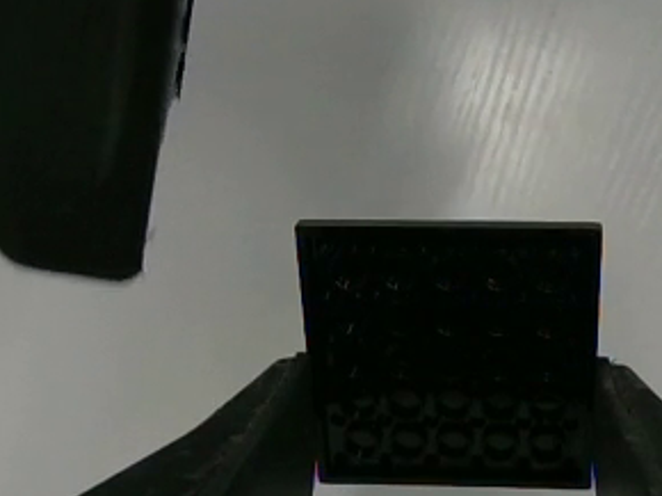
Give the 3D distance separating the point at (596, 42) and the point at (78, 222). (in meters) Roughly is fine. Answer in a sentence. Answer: Going straight from the point at (596, 42) to the point at (78, 222) covers 0.24 m.
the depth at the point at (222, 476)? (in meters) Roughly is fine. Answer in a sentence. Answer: In this image, the depth of the point at (222, 476) is roughly 0.10 m.
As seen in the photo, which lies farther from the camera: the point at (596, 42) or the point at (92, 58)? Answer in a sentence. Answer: Of the two, the point at (596, 42) and the point at (92, 58), the farther is the point at (596, 42).
